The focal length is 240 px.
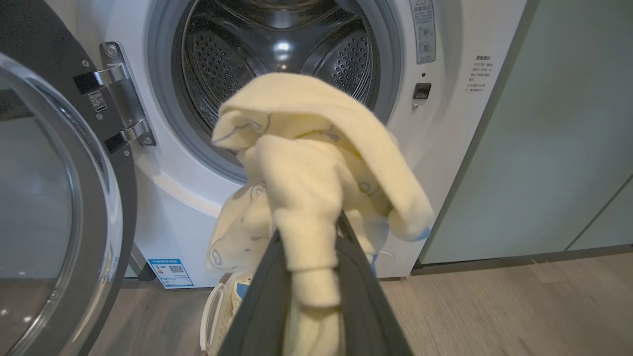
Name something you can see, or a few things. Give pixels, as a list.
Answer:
- clothes [316,148]

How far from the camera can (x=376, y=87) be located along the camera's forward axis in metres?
0.347

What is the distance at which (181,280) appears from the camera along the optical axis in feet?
1.800

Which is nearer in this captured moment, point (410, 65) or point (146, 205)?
point (410, 65)

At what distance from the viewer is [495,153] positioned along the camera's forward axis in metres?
0.395

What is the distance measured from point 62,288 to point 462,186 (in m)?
0.571

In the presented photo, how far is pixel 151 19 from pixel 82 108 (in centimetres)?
12.3

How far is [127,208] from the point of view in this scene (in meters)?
0.319

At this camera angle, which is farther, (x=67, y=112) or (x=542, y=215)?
(x=542, y=215)

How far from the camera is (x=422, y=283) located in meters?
0.622

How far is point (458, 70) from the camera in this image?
0.310 m

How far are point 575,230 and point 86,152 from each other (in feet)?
3.033

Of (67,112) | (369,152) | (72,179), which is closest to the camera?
(369,152)

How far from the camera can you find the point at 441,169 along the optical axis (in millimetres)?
406

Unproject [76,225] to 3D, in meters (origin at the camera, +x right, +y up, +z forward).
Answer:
(-0.254, -0.055, 0.244)

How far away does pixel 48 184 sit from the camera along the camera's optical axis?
0.756ft

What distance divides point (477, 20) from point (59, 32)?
445mm

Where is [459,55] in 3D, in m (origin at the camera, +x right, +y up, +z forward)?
(0.180, 0.149, 0.298)
